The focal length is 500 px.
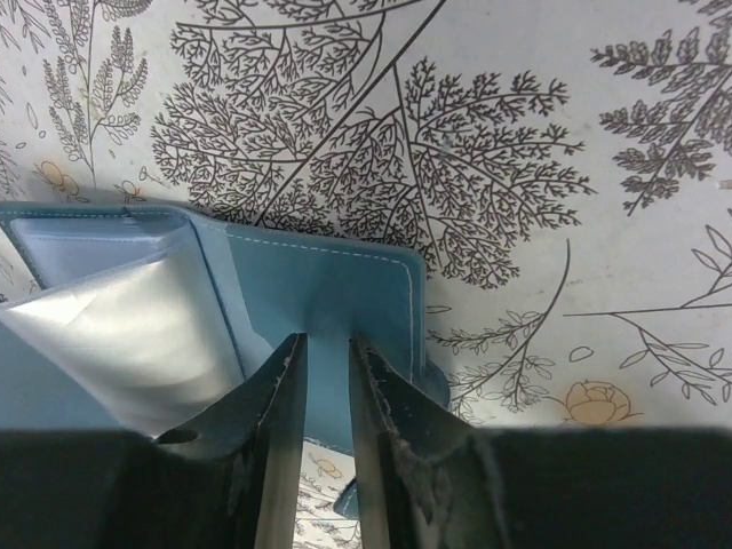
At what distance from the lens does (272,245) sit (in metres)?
0.146

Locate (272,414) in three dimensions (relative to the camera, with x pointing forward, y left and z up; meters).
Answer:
(0.083, 0.016, -0.024)

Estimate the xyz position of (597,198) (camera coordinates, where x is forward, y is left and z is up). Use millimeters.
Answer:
(107, -48, 16)

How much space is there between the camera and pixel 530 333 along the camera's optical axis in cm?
13.5

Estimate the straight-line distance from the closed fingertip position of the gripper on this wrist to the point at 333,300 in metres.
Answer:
0.013

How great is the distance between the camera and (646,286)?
11.5 cm

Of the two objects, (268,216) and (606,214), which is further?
(268,216)

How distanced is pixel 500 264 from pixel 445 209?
2.0cm

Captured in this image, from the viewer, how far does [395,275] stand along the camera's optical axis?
13.2cm

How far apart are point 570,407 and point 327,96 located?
0.358ft

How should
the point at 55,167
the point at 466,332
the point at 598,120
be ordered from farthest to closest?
the point at 55,167 > the point at 466,332 > the point at 598,120

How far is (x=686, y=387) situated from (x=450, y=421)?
0.265 feet

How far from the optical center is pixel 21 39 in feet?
0.449

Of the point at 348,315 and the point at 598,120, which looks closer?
the point at 598,120

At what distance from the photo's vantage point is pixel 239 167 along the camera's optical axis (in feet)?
0.448

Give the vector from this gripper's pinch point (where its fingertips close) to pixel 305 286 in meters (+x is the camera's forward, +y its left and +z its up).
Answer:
(0.001, 0.007, 0.016)

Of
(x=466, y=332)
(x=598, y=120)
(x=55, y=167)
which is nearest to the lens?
(x=598, y=120)

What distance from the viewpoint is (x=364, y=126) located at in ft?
0.378

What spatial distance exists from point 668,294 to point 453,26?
0.074 metres

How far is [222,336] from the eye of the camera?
18.5 centimetres

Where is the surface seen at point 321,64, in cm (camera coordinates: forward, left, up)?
(11.0, 1.0, 4.7)

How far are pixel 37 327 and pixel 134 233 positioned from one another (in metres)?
0.044

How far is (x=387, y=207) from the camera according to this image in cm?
12.7

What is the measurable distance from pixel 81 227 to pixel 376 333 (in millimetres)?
111

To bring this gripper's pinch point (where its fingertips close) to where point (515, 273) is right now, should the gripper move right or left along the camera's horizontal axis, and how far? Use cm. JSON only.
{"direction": "right", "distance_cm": 4.9}

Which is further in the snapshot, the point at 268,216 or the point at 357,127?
the point at 268,216

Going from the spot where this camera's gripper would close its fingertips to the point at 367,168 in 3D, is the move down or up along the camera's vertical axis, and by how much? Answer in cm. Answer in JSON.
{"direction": "up", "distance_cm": 4.6}
